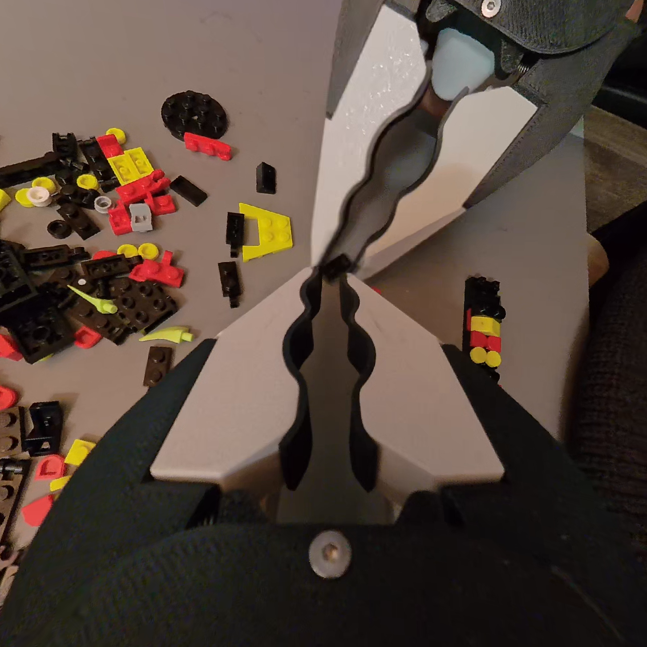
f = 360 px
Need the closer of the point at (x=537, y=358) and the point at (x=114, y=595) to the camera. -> the point at (x=114, y=595)
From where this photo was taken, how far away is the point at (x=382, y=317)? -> 105 mm
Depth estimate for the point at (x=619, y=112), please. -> 233 mm
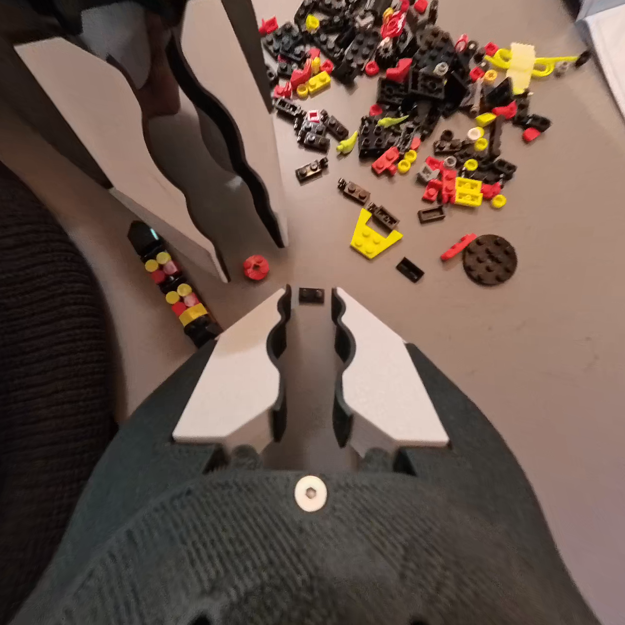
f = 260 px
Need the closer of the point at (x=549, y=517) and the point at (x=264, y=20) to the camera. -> the point at (x=549, y=517)
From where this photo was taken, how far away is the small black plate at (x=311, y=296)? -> 165 mm
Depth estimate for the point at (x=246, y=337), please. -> 95 mm
